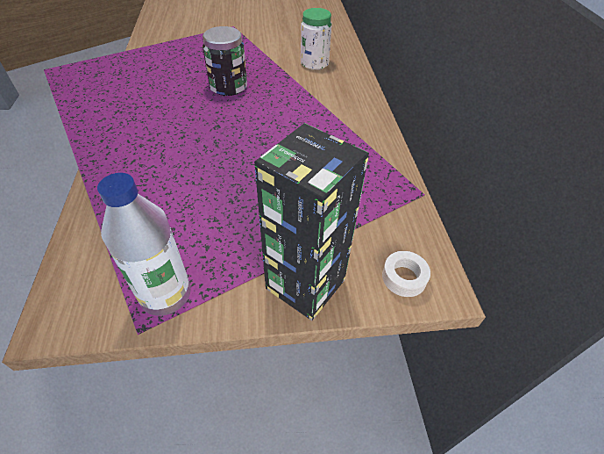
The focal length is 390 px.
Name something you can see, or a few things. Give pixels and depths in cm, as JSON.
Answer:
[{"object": "box", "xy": [308, 215], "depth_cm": 32.7}, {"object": "jar", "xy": [316, 39], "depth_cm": 77.1}, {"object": "bottle", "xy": [143, 246], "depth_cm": 36.2}]

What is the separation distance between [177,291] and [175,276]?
2.4 centimetres

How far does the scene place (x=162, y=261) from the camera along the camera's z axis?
1.286ft

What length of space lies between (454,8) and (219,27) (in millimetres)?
484

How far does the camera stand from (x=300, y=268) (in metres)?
0.393

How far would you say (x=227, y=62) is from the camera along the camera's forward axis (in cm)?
69.8

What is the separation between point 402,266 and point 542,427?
1.022 meters

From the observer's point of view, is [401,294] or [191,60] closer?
[401,294]

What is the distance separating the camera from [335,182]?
1.022 feet

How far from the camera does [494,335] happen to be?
757 millimetres

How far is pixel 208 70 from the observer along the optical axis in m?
0.724

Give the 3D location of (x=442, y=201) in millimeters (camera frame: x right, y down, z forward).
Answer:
(332, -60, 934)

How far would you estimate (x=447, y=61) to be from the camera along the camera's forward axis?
0.853 metres

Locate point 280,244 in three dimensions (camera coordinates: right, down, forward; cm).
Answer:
(-2.1, 1.7, 38.7)

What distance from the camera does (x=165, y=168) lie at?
617mm

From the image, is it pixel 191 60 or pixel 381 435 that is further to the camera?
pixel 381 435

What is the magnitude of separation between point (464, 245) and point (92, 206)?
710 millimetres

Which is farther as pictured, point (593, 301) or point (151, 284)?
point (593, 301)
